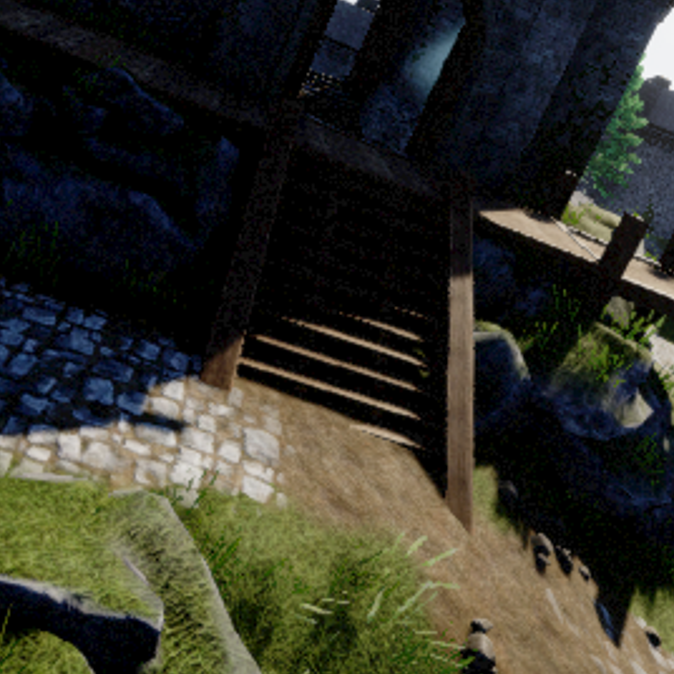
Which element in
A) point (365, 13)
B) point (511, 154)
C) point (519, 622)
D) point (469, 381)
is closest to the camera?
point (519, 622)

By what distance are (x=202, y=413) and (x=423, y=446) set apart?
9.27 feet

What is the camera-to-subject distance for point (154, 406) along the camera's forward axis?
8.21 meters

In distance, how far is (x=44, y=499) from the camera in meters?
5.93

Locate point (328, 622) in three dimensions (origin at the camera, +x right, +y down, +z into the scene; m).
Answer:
(-0.05, 2.29, 7.24)

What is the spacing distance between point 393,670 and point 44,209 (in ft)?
20.2

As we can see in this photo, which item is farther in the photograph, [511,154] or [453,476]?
[511,154]

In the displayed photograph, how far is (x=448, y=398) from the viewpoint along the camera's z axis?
33.4ft

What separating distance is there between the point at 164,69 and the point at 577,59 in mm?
9430

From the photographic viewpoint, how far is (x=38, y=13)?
12945mm

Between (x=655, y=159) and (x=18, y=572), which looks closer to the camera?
(x=18, y=572)

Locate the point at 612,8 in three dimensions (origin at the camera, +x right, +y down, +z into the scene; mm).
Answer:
(6180, -7361, 16714)

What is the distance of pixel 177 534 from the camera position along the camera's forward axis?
20.2ft

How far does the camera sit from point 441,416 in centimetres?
1018

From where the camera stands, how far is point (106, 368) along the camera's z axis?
27.6 feet

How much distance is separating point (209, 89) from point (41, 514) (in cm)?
916

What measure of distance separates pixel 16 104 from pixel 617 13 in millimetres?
13196

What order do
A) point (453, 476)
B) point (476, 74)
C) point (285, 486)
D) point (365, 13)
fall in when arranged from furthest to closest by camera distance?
1. point (365, 13)
2. point (476, 74)
3. point (453, 476)
4. point (285, 486)

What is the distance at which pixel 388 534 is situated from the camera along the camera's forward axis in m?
8.38

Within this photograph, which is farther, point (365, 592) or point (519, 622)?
point (519, 622)

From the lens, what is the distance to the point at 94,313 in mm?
9295

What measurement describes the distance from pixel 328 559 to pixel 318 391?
2471 mm

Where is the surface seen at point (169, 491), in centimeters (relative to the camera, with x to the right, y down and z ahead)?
(-138, 122, 720)
